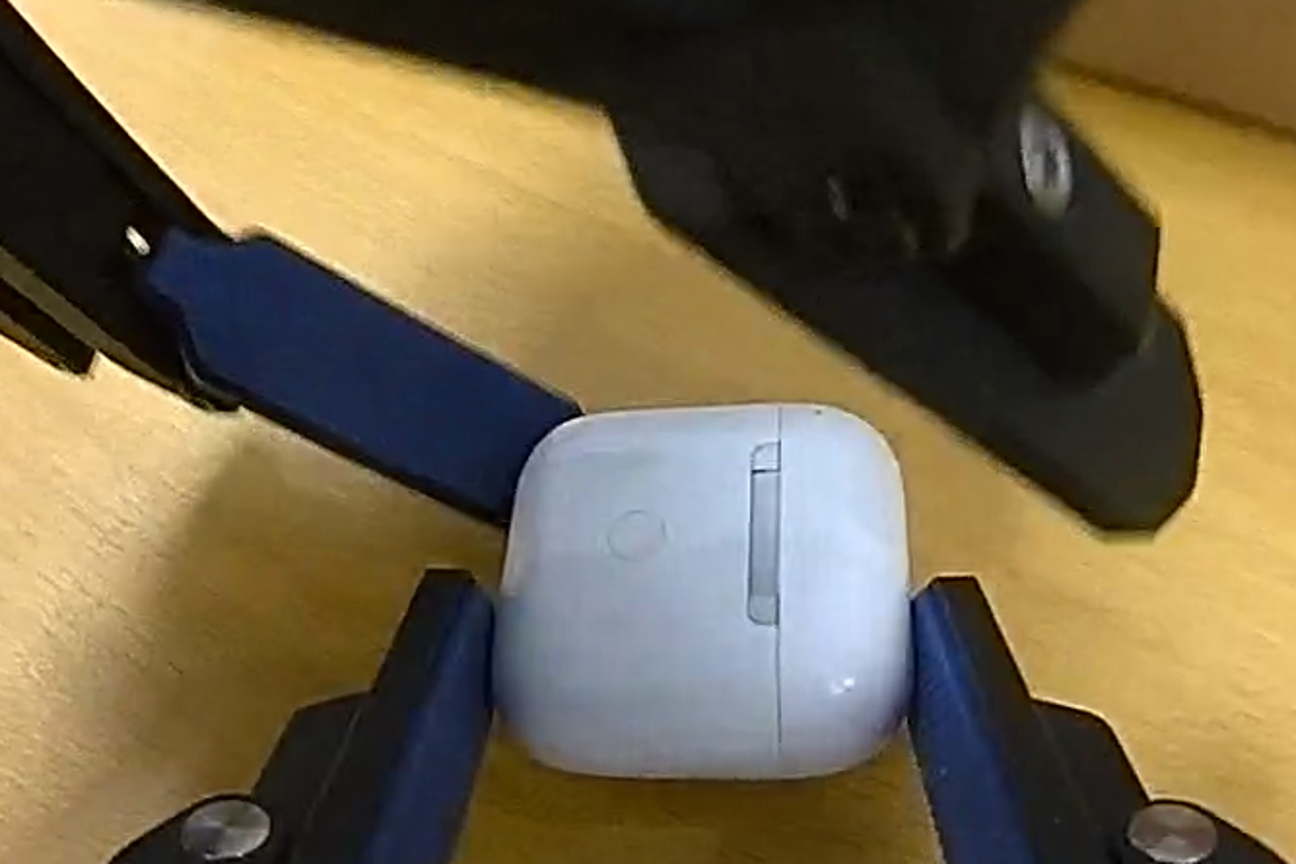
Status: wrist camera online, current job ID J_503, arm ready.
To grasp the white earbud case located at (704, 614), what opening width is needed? 40 mm.
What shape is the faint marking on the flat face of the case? A small circle
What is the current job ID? The current job ID is J_503.
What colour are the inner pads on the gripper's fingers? The inner pads on the gripper's fingers are blue.
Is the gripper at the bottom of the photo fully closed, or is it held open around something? Held open around the case
